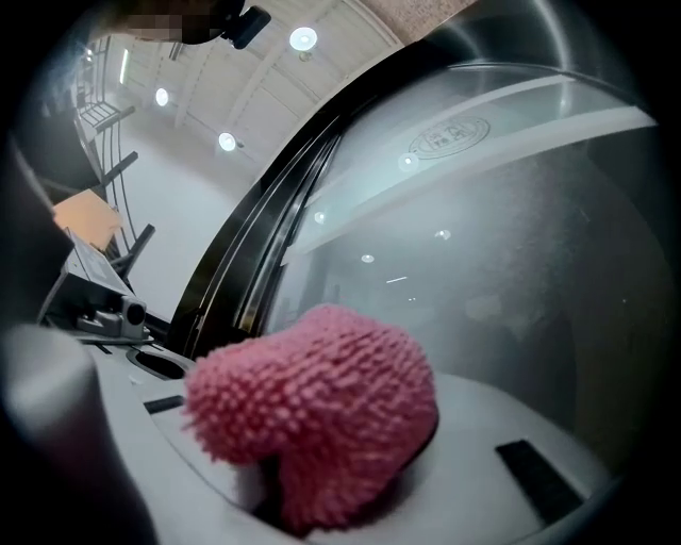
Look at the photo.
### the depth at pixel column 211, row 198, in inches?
140.8

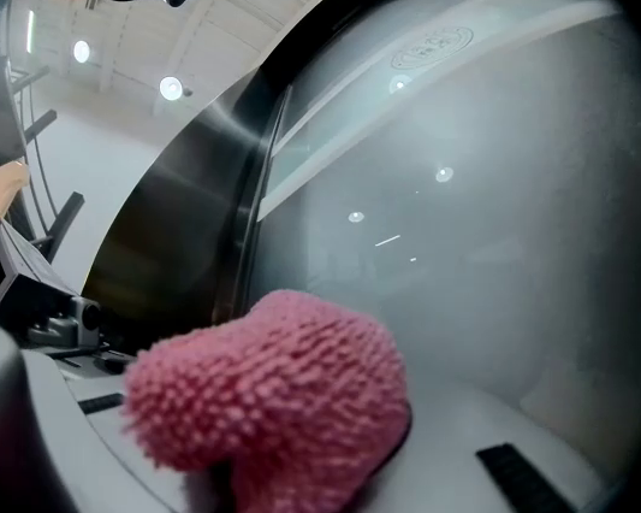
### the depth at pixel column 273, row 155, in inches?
15.6

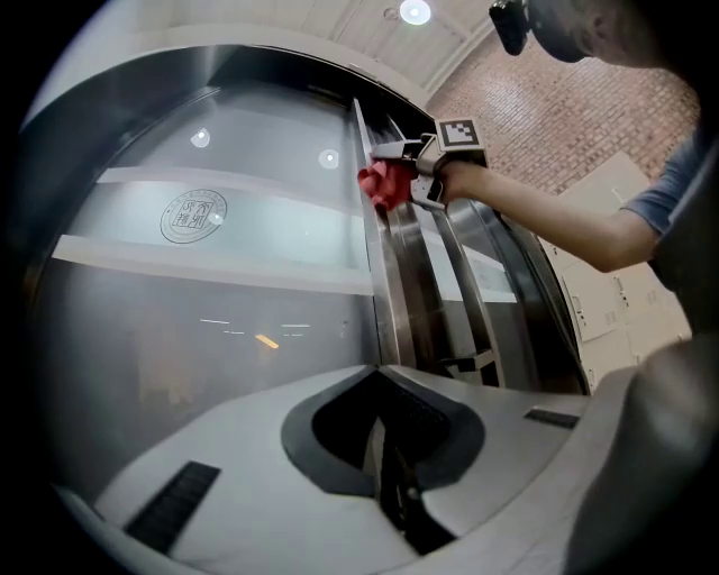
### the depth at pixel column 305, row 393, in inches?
2.8

